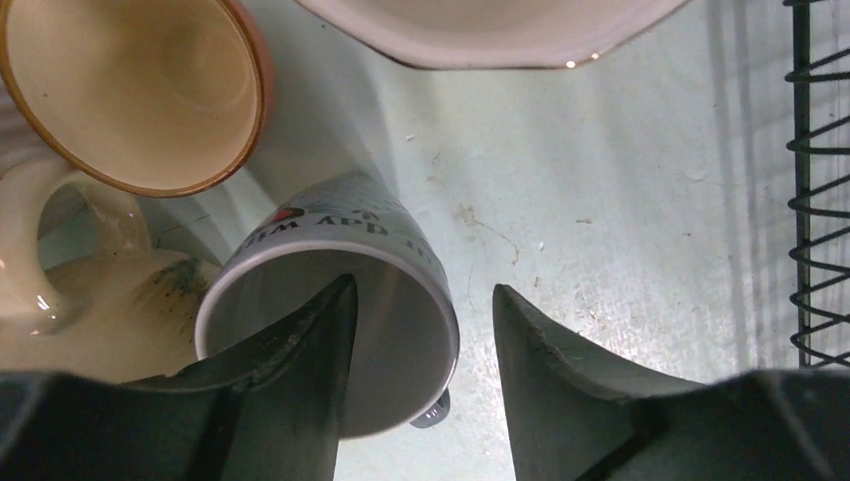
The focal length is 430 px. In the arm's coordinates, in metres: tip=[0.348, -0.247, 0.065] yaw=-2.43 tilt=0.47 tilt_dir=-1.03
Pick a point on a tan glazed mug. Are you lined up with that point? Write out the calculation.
Tan glazed mug: pixel (95, 315)
Spot straight below the gripper: (422, 293)
Error right in the picture: about -0.097 m
Error up in the picture: about 0.007 m (measured parallel to the ground, though from here the point appears below the landing spot)
Picture right, in the arm's axes = (cos(yaw), sin(yaw)) = (cos(-2.43), sin(-2.43)) = (-0.757, -0.653)
Picture up, in the arm's axes = (-sin(yaw), cos(yaw)) = (0.653, -0.757)
Move = error right * picture right + error up * picture up = -0.097 * (-0.757, -0.653) + 0.007 * (0.653, -0.757) = (0.078, 0.058) m
New position = tip + move = (0.348, -0.247) + (0.078, 0.058) = (0.426, -0.189) m
Length of the move = sqrt(0.078^2 + 0.058^2) = 0.097 m
Lined up (within 0.02 m)? 0.097 >= 0.02, so no
